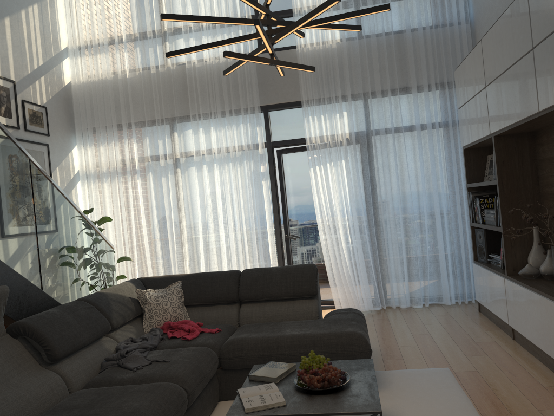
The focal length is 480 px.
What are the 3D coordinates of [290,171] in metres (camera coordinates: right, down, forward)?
(0.17, -0.45, 5.97)

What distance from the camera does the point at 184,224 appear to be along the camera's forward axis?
5.69 m

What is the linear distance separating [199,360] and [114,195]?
11.2 feet

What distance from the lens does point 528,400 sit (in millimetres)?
2810

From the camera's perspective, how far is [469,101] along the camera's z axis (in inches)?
175

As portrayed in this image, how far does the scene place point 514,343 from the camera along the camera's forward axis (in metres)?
3.83

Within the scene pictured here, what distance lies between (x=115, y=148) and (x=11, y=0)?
183cm

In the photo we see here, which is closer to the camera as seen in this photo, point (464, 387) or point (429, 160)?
point (464, 387)

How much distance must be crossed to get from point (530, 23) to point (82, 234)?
349 cm

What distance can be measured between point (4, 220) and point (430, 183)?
412 centimetres

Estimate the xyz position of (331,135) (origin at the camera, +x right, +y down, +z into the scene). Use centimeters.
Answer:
(61, -82, 540)

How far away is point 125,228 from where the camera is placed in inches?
227

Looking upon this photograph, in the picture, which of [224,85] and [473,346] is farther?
[224,85]

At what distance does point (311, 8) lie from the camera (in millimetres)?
5538

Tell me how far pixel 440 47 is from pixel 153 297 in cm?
406

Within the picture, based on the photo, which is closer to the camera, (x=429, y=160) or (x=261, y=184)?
(x=429, y=160)

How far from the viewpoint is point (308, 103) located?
5587mm

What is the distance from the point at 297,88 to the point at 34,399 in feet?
14.0

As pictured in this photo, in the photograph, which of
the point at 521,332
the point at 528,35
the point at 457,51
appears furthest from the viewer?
the point at 457,51

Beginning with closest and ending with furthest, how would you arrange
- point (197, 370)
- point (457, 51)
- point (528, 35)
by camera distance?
point (197, 370) < point (528, 35) < point (457, 51)

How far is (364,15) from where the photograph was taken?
2294 mm

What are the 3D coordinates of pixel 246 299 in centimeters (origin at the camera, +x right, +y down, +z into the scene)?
(-24, 74, 389)

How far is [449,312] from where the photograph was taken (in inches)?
198
